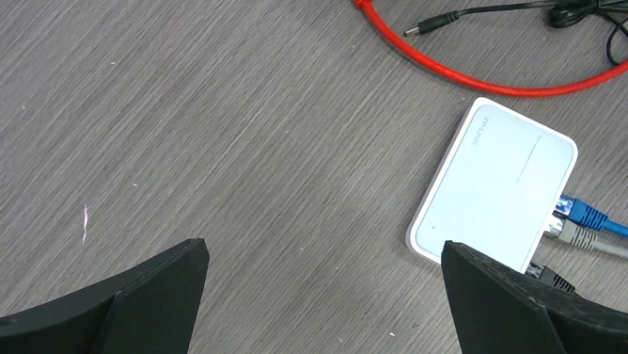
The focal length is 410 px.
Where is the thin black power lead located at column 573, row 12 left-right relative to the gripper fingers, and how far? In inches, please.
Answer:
6.4 to the right
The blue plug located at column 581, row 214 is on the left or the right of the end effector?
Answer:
right
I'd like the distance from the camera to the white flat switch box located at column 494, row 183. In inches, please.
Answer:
9.4
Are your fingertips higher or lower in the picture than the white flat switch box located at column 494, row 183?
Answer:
lower
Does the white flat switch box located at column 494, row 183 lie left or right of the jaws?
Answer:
right
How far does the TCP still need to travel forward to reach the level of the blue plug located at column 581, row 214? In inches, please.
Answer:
2.6
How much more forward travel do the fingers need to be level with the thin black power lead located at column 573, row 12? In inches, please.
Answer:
7.1
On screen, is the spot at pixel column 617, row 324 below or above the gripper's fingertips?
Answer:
below
